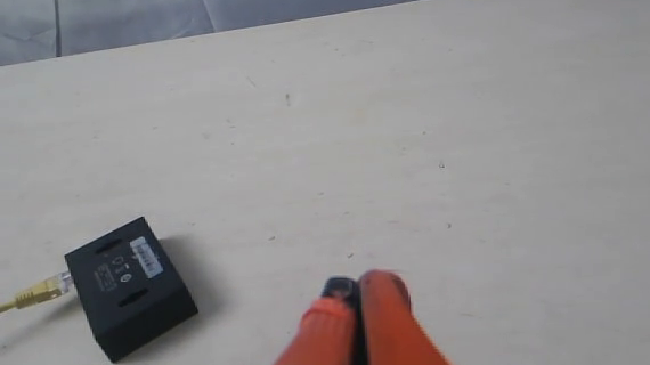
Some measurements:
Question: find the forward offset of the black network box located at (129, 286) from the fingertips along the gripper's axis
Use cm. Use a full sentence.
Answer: To be level with the black network box located at (129, 286), the gripper must still advance 17.7 centimetres.

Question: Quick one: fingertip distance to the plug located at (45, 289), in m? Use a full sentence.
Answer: The distance separating the plug located at (45, 289) from the fingertips is 0.298 metres.

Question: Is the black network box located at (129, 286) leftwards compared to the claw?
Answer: yes

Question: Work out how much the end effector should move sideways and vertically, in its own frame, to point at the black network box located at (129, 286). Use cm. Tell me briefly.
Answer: Go 13.0 centimetres left and 10.4 centimetres down.

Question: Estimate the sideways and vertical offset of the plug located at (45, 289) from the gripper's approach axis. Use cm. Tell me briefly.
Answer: Go 19.0 centimetres left and 11.8 centimetres down.

